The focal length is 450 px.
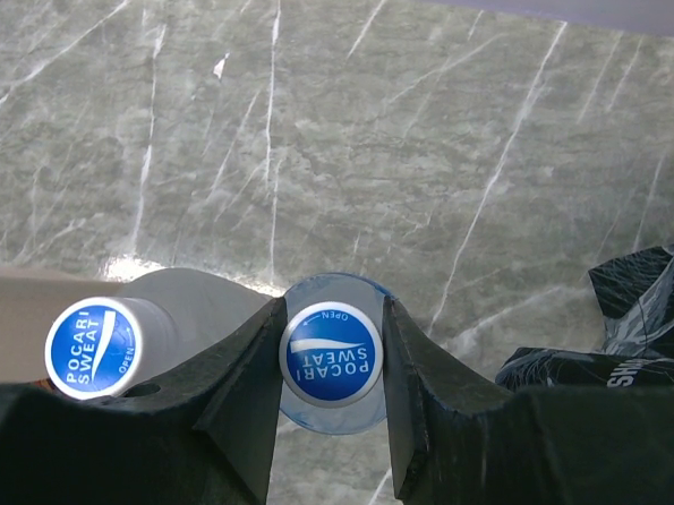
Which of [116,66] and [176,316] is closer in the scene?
[176,316]

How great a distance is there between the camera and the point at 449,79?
358 millimetres

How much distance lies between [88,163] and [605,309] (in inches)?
15.65

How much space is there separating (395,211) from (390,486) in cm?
19.8

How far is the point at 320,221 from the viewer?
1.130ft

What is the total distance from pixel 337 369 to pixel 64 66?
39.9 centimetres

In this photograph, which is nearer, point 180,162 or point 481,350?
point 481,350

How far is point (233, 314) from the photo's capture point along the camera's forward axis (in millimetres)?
187

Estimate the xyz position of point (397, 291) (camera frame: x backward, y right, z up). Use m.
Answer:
(-0.331, 0.045, -0.029)

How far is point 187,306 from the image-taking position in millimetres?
160

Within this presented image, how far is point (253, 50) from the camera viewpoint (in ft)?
1.227

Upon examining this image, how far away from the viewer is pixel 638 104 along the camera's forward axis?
344mm

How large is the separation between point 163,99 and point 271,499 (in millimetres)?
322

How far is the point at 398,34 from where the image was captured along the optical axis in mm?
368

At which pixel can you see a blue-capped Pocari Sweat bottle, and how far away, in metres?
(333, 353), 0.122 metres

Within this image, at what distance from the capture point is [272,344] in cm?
11.9

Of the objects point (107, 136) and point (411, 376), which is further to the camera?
point (107, 136)

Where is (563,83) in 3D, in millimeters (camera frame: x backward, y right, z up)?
(-351, 182, 136)
